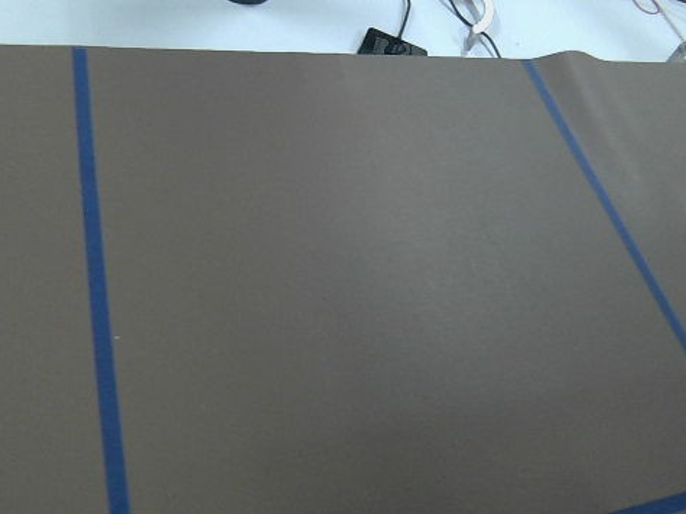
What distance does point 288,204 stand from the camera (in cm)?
47.6

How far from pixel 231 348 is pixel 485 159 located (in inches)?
10.67

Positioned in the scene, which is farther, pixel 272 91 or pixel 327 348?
pixel 272 91

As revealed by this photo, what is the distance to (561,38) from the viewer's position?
34.02 inches

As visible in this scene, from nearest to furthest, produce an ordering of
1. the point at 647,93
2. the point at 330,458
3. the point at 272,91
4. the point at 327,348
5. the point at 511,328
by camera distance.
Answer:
the point at 330,458, the point at 327,348, the point at 511,328, the point at 272,91, the point at 647,93

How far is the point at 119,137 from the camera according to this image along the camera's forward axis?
0.471 metres

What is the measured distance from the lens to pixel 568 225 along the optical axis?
53.4 cm

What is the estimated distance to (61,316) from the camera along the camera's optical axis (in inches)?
15.43

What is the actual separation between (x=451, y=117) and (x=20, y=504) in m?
0.420

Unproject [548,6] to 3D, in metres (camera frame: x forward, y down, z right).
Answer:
(0.897, -0.339, 0.278)

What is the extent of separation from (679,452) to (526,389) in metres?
0.110

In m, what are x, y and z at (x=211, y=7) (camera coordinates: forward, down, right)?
(0.720, -0.271, -0.143)

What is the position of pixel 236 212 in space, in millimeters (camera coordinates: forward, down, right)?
(461, -30, -74)

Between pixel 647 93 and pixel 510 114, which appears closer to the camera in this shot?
pixel 510 114

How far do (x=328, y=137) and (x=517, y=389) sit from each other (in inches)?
9.17

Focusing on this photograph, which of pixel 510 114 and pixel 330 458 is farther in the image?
pixel 510 114

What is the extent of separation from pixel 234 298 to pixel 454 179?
20.7 centimetres

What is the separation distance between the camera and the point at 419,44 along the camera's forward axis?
0.779m

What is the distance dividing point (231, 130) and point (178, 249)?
0.372 ft

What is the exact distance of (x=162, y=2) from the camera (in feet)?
2.318

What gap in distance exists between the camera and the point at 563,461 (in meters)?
0.423

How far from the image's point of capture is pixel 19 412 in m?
0.359

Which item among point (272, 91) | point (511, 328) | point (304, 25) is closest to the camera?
point (511, 328)
